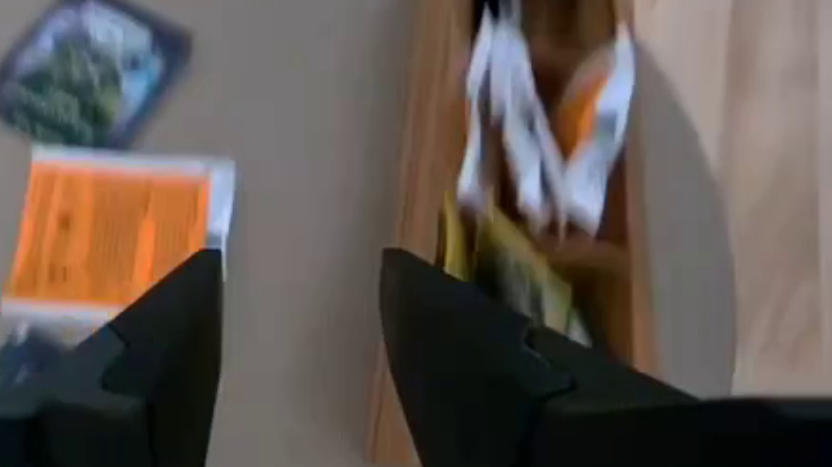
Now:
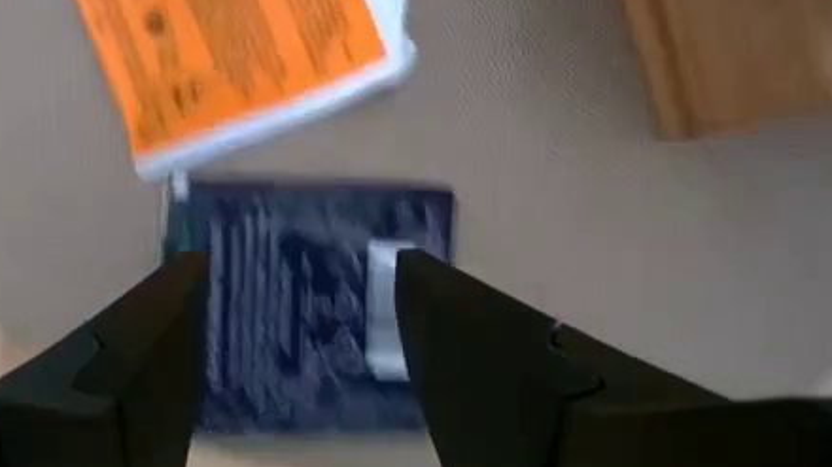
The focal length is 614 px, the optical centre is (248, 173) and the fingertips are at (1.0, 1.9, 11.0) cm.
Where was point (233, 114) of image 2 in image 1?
[81, 301]
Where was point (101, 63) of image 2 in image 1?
[20, 229]
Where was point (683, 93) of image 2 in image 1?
[378, 427]
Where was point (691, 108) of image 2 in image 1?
[377, 440]
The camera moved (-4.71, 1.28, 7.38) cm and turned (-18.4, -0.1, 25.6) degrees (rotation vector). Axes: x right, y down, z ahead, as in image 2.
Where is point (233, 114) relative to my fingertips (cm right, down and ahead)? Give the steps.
In image 1: (81, 301)
Lens distortion: small
Without the rotation = (81, 301) rotated by (18.4, 0.1, -25.6) degrees = (114, 166)
Parallax in x = 114 - 233 = -119 px
Pixels from centre = 114 - 248 = -134 px
Depth = (focal length × move right - pixels from centre × move ahead) / parallax = (614 × (-4.71) - (-134) × 7.38) / (-119) = (-2891.94 - (-988.92)) / (-119) = -1903.02 / (-119) = 16.0 cm
Right of the camera = (x - centre x) × depth / focal length = (233 - 248) × 16.0 / 614 = -0.4 cm
Down from the camera = (y - centre y) × depth / focal length = (114 - 173) × 16.0 / 614 = -1.5 cm
Offset = (right, down, depth) - fingertips = (-0.4, -1.5, 16.0) - (1.0, 1.9, 11.0) = (-1.4, -3.4, 5.0) cm
Between the fingers? no
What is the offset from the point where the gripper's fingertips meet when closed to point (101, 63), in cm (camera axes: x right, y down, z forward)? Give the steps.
In image 1: (20, 229)
Lens distortion: small
Without the rotation = (20, 229) rotated by (18.4, 0.1, -25.6) degrees = (25, 130)
Parallax in x = 25 - 101 = -76 px
Pixels from centre = 25 - 248 = -223 px
Depth = (focal length × move right - pixels from centre × move ahead) / parallax = (614 × (-4.71) - (-223) × 7.38) / (-76) = (-2891.94 - (-1645.74)) / (-76) = -1246.2 / (-76) = 16.4 cm
Right of the camera = (x - centre x) × depth / focal length = (101 - 248) × 16.4 / 614 = -3.9 cm
Down from the camera = (y - centre y) × depth / focal length = (63 - 173) × 16.4 / 614 = -2.9 cm
Offset = (right, down, depth) - fingertips = (-3.9, -2.9, 16.4) - (1.0, 1.9, 11.0) = (-4.9, -4.8, 5.4) cm
Between the fingers? no
